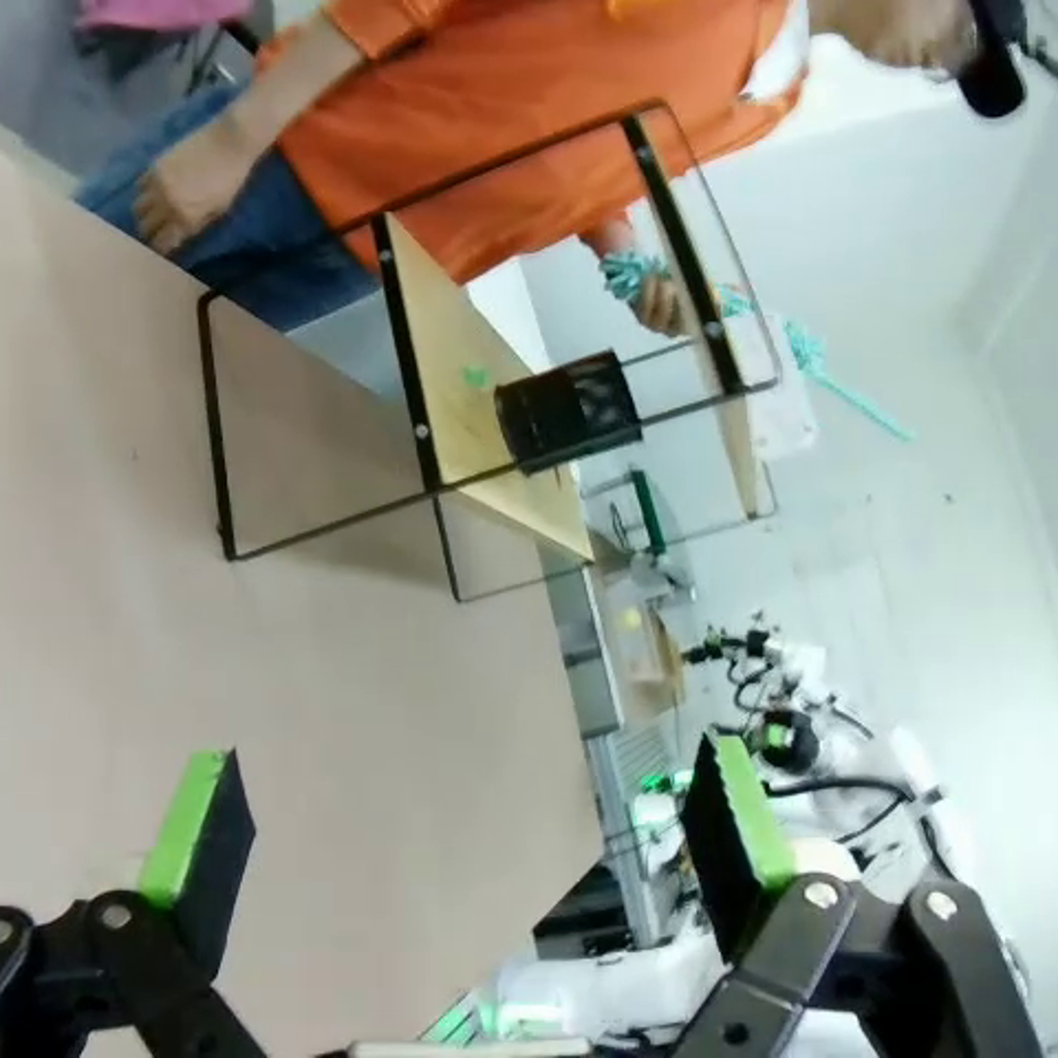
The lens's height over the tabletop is 31.2 cm.
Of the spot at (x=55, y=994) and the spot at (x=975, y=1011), the spot at (x=975, y=1011) is higher.
